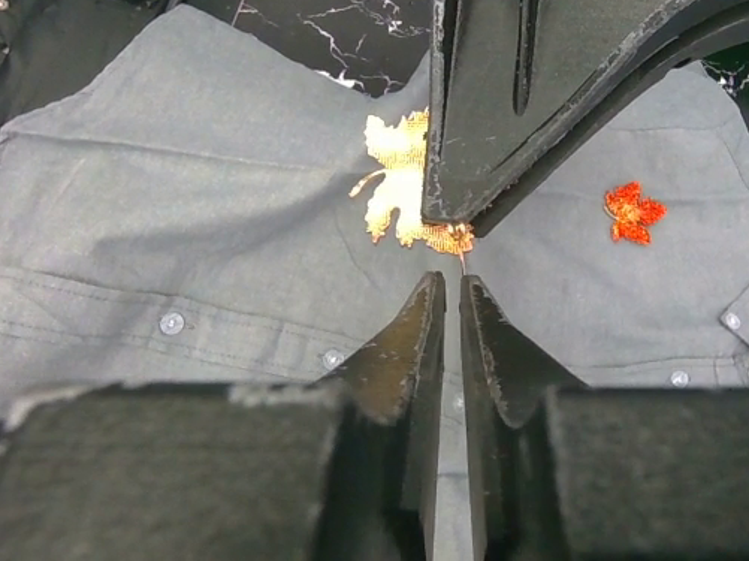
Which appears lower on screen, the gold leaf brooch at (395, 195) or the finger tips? the finger tips
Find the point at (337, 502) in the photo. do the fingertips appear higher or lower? higher
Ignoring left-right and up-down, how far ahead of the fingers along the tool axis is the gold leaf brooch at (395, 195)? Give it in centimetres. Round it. roughly 2cm
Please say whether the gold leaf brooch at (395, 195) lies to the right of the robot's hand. nope
